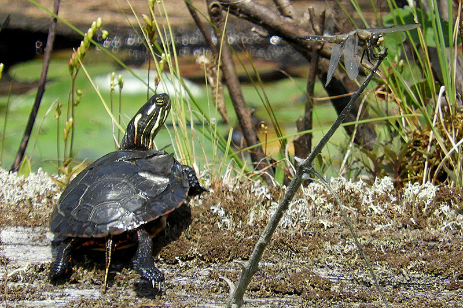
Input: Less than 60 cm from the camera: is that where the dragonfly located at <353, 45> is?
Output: Yes.
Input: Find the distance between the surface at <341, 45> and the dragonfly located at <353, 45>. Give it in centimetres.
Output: 0.7
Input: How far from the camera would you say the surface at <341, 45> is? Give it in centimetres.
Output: 33.0
